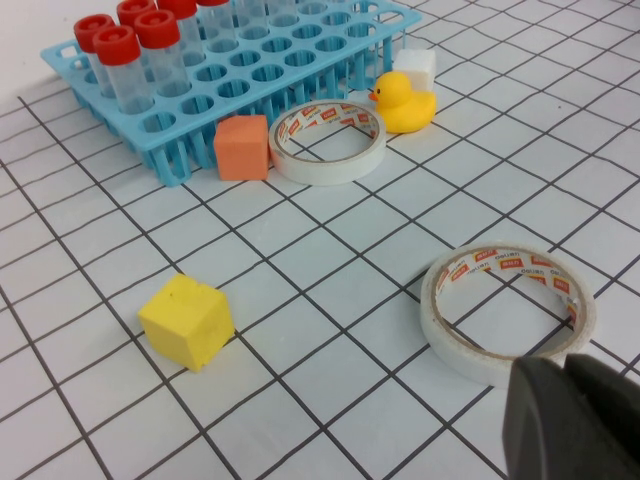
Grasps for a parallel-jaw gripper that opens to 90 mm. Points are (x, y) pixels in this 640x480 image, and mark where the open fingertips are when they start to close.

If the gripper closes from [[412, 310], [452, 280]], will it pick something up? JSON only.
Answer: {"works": false, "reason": "finger_hits_object"}

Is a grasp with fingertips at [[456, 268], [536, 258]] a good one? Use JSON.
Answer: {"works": false, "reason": "too_narrow"}

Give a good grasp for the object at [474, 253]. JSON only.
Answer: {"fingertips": [[404, 288], [461, 301]]}

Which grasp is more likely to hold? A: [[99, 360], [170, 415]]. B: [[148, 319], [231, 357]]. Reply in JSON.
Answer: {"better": "B", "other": "misses"}

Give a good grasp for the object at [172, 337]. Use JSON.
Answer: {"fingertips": [[147, 384], [224, 287]]}

